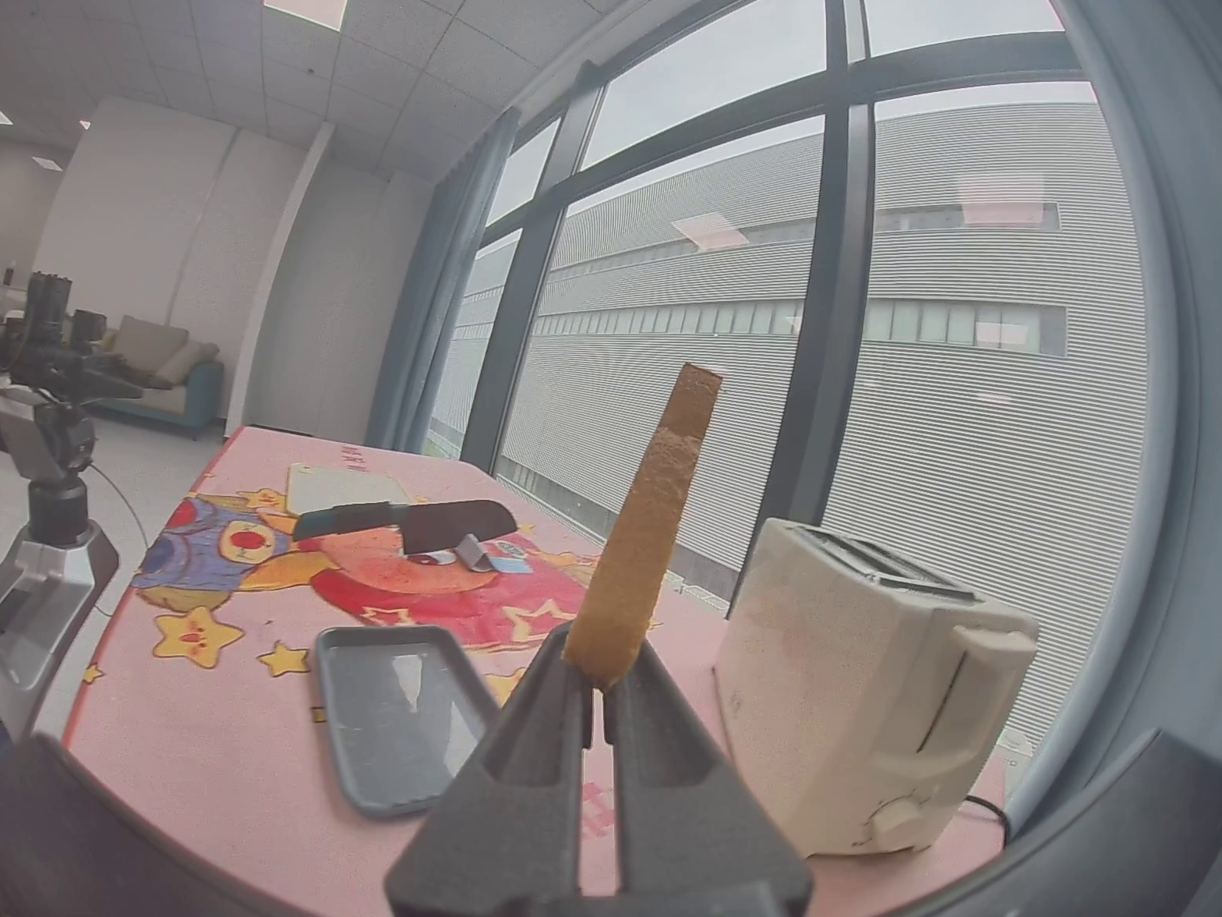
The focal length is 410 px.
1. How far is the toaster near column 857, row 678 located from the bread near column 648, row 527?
0.166 m
